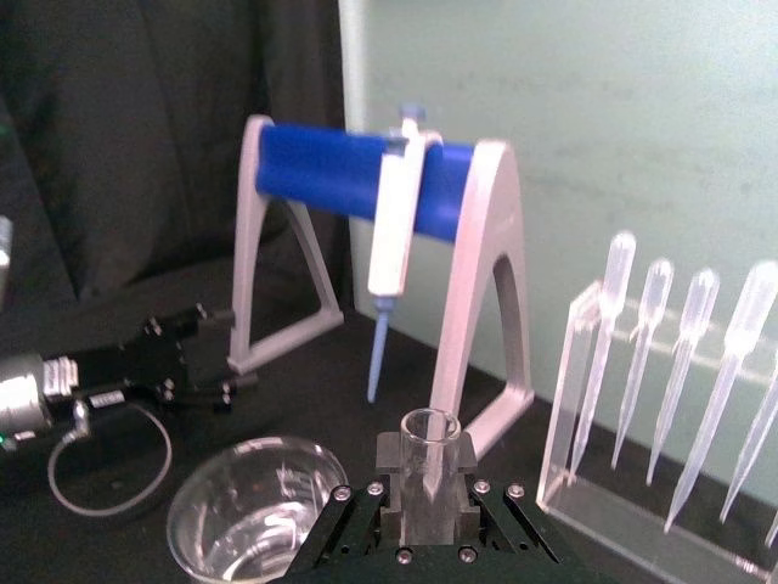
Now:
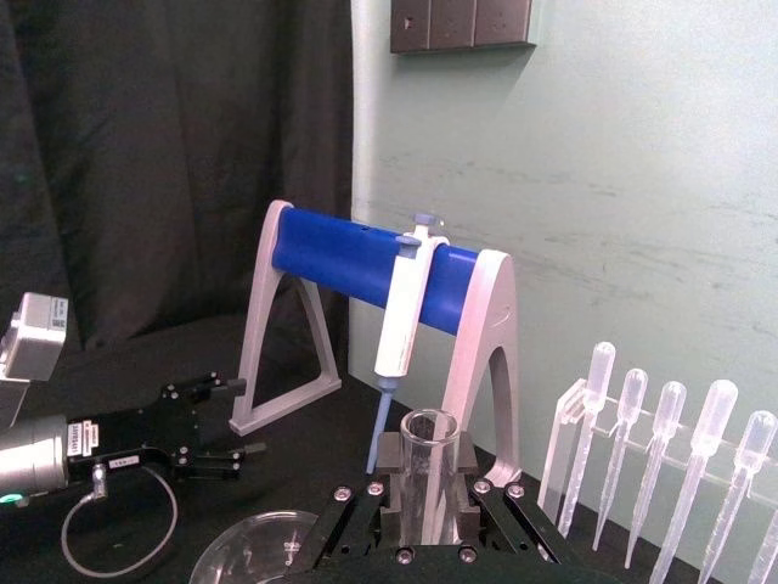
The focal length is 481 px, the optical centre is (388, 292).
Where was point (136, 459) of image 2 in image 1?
[120, 395]
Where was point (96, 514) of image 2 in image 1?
[97, 456]
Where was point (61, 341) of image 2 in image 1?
[1, 263]
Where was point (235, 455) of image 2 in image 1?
[225, 388]
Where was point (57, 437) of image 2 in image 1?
[30, 375]
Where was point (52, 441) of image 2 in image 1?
[25, 379]
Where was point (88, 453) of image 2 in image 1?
[66, 391]
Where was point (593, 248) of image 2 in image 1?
[608, 158]
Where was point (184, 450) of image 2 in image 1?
[169, 385]
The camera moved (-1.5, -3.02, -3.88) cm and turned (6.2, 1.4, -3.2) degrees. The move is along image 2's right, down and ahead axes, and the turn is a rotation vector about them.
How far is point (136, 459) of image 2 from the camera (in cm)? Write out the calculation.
Same point in image 1: (120, 395)
Lens distortion: small
Without the rotation = (120, 395) rotated by (-6.2, -1.4, 3.2) degrees = (89, 437)
Shift in x = 89 - 136 = -47 px
Pixels from centre = 89 - 388 = -299 px
Depth = (focal length * move right - pixels from centre * move ahead) / shift = (481 * (-1.5) - (-299) * (-3.88)) / (-47) = (-721.5 - 1160.12) / (-47) = -1881.62 / (-47) = 40.0 cm
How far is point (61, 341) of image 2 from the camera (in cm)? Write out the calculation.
Same point in image 1: (1, 263)
Lens distortion: small
Without the rotation = (1, 263) rotated by (-6.2, -1.4, 3.2) degrees = (-17, 293)
Shift in x = -17 - 61 = -78 px
Pixels from centre = -17 - 388 = -405 px
Depth = (focal length * move right - pixels from centre * move ahead) / shift = (481 * (-1.5) - (-405) * (-3.88)) / (-78) = (-721.5 - 1571.4) / (-78) = -2292.9 / (-78) = 29.4 cm
